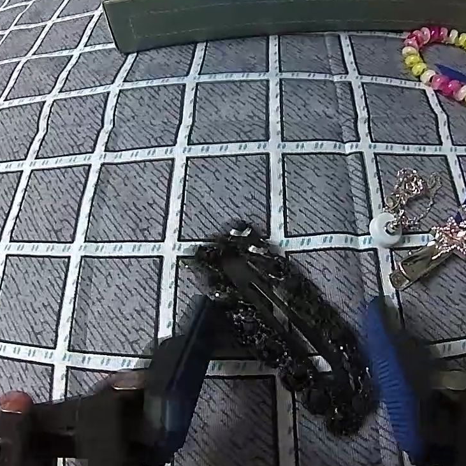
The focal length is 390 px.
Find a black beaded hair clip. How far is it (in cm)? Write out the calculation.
Pixel: (287, 322)
Edges: (257, 357), (324, 296)
Span in pixels = sqrt((324 - 257)**2 + (357 - 296)**2) = 91 px
True span ~ 3.0 cm
Depth = focal length * true span / span in pixels = 390 * 3.0 / 91 = 12.9 cm
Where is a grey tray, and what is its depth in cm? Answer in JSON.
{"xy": [331, 13], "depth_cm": 19.5}
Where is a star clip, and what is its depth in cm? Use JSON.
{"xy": [452, 240], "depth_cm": 13.5}
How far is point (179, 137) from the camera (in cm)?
16.5
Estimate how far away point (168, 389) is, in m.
0.075
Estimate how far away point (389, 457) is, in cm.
10.5
